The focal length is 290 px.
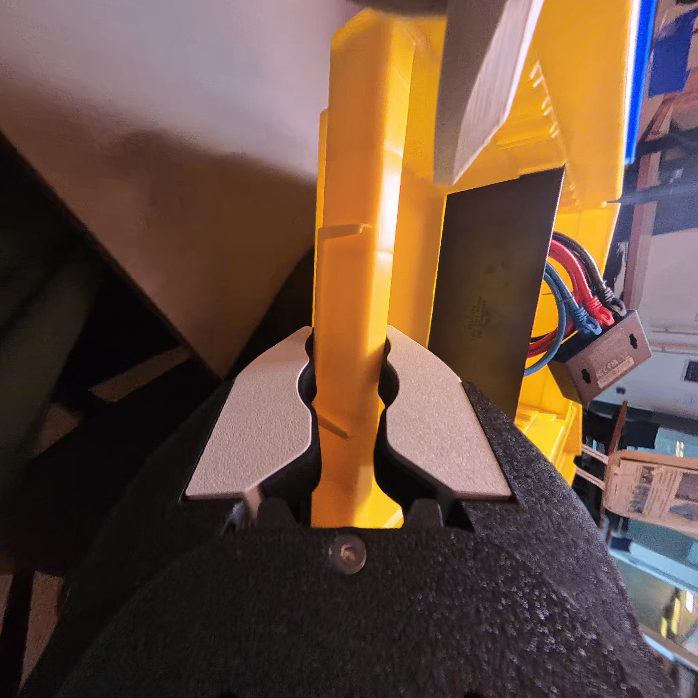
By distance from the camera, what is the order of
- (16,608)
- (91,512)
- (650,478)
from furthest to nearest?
(650,478), (16,608), (91,512)

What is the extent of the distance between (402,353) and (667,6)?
2.050 meters

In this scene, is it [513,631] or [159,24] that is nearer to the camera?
[513,631]

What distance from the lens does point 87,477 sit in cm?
18.5

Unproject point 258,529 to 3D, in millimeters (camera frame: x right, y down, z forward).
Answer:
(-17, 34, 56)

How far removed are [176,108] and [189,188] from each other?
31mm

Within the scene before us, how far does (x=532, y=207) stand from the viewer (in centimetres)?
18.4

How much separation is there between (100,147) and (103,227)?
29mm

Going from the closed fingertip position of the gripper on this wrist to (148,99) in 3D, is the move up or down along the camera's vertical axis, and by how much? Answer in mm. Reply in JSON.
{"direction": "up", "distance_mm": 93}

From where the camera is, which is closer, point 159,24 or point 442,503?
point 442,503

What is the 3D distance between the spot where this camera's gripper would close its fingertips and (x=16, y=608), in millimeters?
720

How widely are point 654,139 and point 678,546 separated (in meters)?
6.143

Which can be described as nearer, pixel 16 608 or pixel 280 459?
pixel 280 459

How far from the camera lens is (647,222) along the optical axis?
1.568m

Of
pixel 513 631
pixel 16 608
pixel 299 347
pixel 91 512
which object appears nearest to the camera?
pixel 513 631

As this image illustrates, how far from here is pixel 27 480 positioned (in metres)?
0.170

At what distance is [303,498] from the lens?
77mm

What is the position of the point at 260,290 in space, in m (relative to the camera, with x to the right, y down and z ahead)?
(-0.049, -0.033, 0.164)

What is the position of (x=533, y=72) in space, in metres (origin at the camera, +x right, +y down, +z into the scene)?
(0.073, -0.109, 0.116)

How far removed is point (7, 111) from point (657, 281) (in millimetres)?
5645

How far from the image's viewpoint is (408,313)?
22.0 cm

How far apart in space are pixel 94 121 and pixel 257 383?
4.64 inches

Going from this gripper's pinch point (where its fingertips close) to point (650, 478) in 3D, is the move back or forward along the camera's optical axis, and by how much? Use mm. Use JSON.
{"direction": "forward", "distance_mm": 604}

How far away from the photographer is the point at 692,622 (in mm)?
4659

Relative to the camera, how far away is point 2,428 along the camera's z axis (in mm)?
139

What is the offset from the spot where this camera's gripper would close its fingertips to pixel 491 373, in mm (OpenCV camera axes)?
(107, 27, 74)

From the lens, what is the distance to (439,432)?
76 mm
